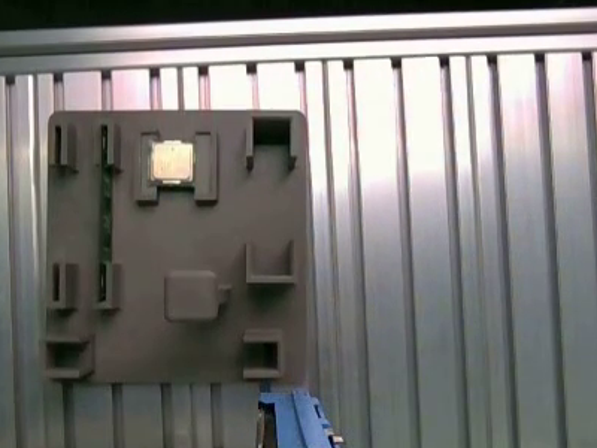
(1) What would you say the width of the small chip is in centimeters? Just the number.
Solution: 3.3
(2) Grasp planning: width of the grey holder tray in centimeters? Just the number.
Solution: 20.4
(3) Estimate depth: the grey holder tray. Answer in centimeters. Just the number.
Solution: 46.7
